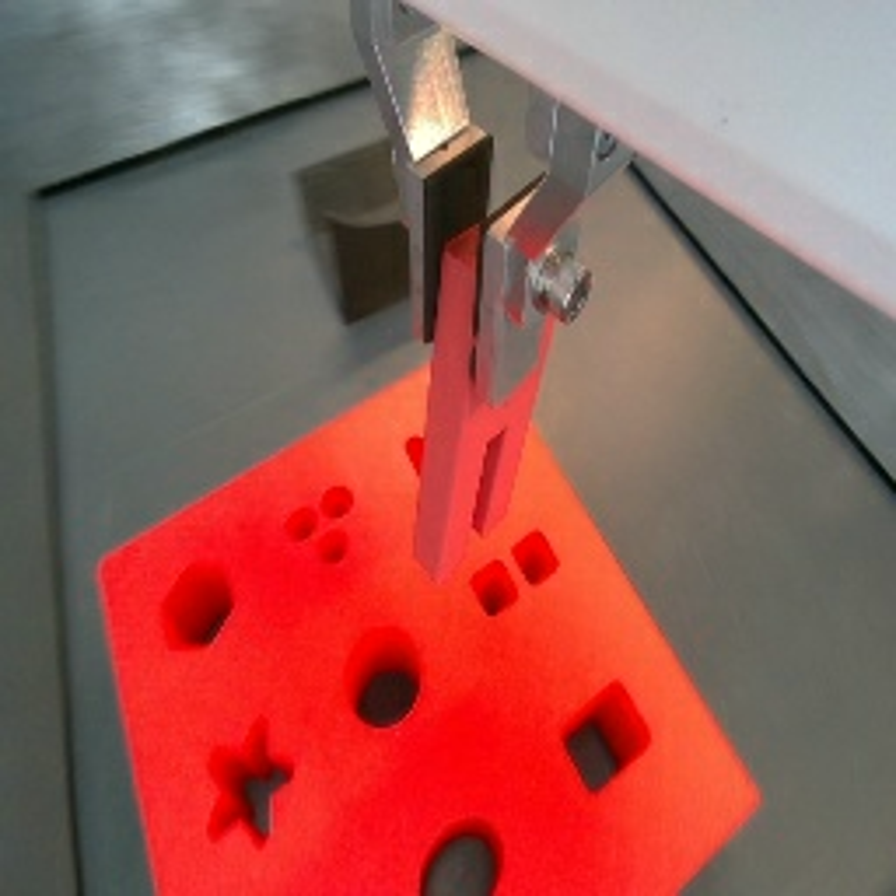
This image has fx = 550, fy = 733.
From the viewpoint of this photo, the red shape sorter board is 24.8 centimeters away.
